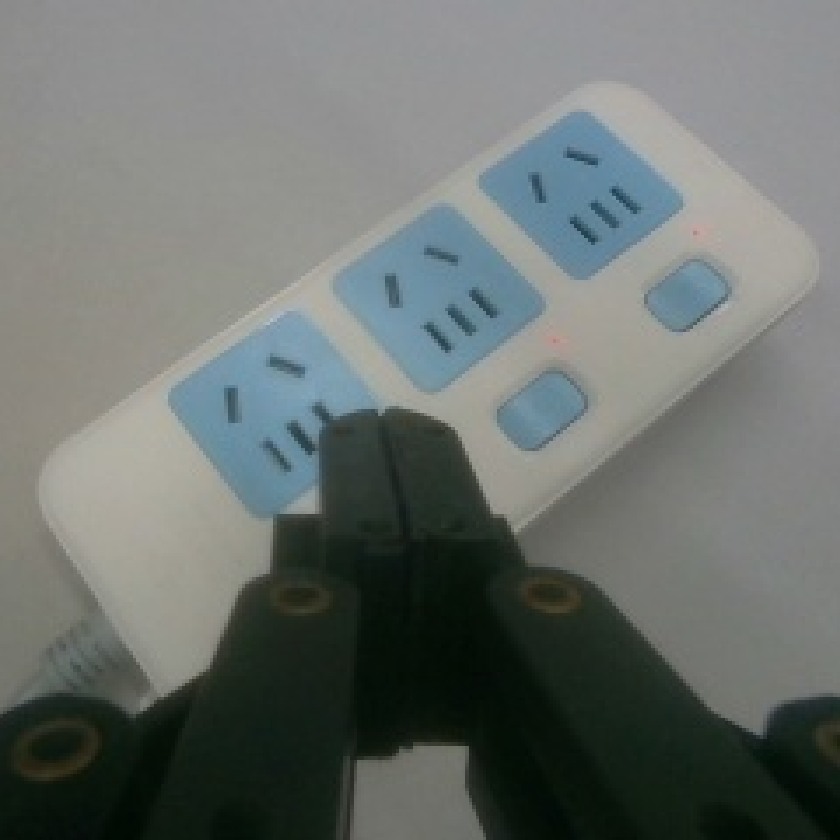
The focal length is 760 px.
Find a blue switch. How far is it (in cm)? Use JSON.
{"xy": [540, 407], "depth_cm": 15.3}
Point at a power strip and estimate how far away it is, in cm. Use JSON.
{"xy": [624, 278], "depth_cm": 16.2}
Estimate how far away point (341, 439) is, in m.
0.111
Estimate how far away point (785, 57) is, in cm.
21.6
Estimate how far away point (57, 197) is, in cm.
20.6
